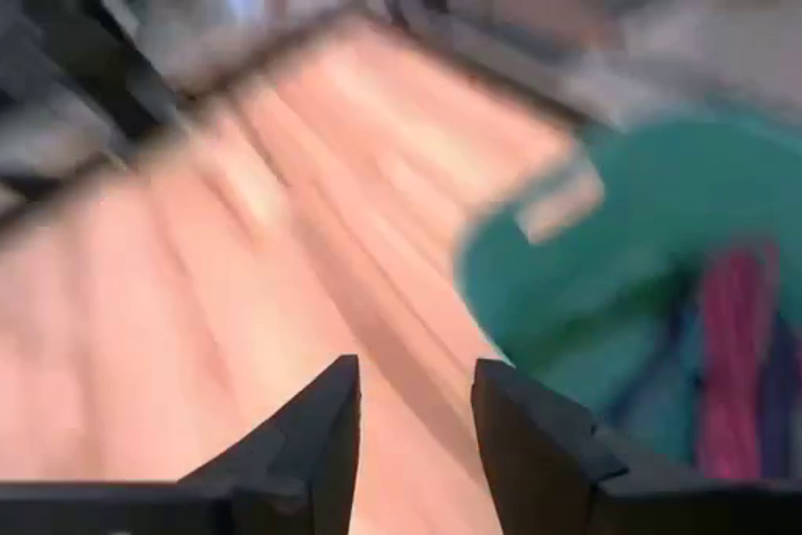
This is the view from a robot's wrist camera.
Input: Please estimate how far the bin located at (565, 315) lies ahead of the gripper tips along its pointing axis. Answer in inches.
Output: 9.3 inches
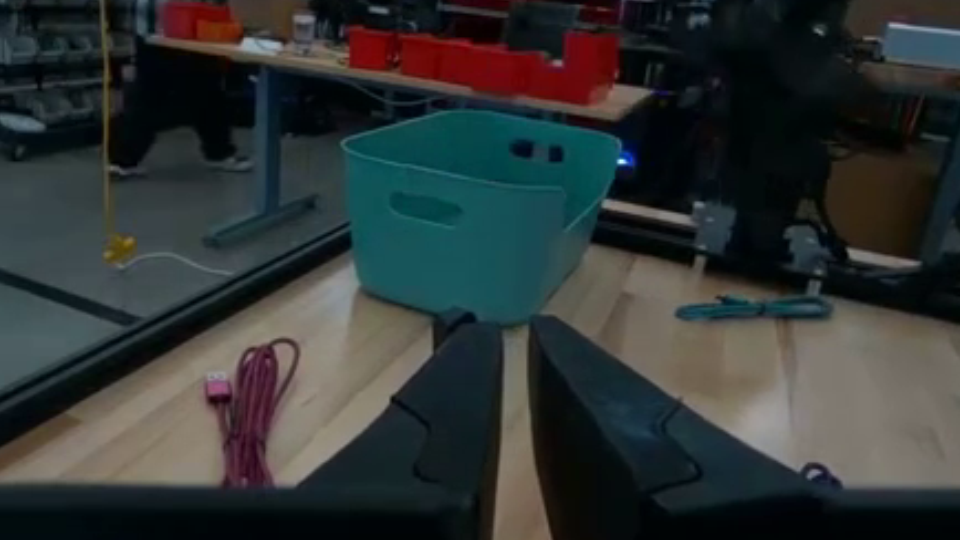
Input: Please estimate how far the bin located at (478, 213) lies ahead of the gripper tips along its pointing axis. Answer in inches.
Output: 15.2 inches
